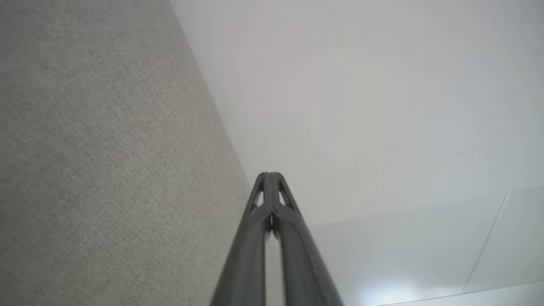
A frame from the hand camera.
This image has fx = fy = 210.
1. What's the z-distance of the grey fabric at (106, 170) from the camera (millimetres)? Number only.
166
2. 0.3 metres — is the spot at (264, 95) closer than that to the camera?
no
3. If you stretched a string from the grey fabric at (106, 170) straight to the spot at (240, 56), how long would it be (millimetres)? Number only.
457
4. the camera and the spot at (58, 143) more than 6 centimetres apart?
yes
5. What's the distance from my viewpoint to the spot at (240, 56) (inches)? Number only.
21.5
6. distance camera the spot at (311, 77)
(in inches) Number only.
22.1
